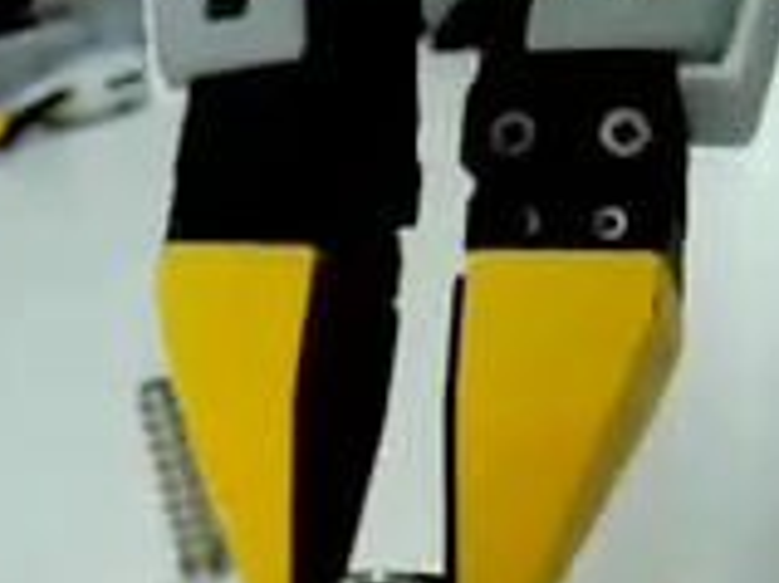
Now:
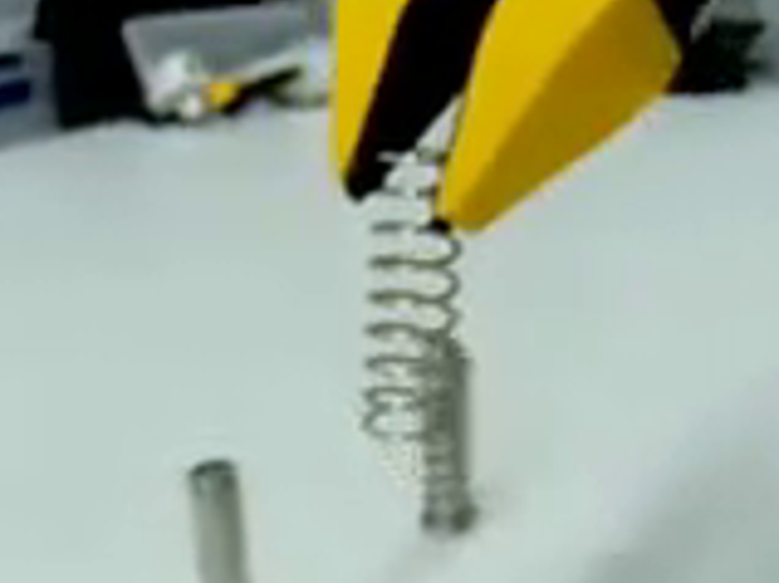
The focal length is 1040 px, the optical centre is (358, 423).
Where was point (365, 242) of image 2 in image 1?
[131, 265]
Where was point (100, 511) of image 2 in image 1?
out of view
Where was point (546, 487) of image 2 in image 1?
hidden
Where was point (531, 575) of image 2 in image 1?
out of view
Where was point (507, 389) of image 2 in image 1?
hidden
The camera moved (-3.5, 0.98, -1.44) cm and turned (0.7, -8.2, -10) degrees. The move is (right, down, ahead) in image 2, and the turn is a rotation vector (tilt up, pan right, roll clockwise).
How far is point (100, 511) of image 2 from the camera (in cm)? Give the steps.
Match in image 1: out of view, so can't triangulate
Depth by eye ≈ 33.4 cm
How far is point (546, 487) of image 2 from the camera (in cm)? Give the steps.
Match in image 1: hidden, so can't triangulate
Depth by eye ≈ 33.5 cm
